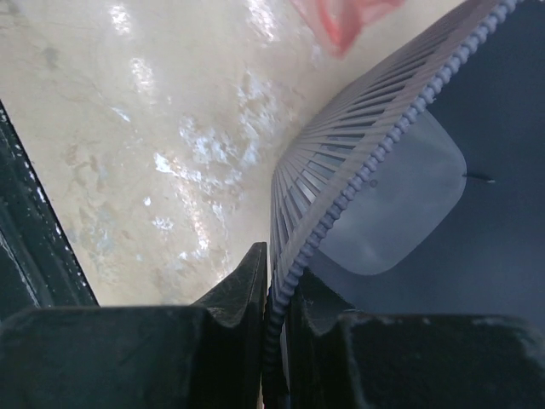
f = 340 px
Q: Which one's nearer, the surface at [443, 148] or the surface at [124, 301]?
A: the surface at [443, 148]
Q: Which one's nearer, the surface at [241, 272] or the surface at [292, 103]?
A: the surface at [241, 272]
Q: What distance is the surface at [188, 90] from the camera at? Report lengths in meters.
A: 0.371 m
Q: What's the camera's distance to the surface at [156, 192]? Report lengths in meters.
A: 0.391 m
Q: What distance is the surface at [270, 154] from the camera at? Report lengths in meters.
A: 0.388 m
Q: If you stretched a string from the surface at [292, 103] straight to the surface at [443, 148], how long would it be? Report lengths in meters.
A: 0.171 m
